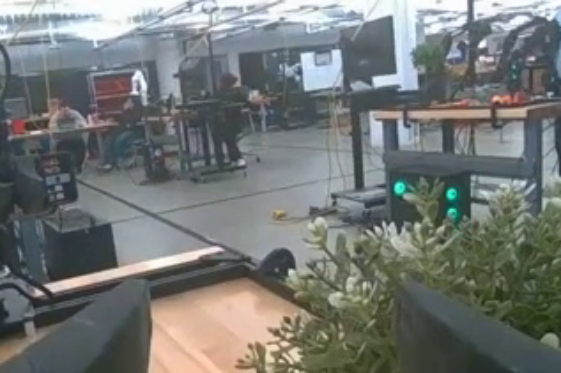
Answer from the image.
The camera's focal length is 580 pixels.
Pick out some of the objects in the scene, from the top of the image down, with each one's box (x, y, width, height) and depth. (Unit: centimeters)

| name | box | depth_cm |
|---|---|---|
| black monitor | [340, 16, 58, 72] | 412.5 |
| green leafy plant | [411, 41, 35, 35] | 391.6 |
| black box with green lights | [386, 163, 87, 63] | 339.0 |

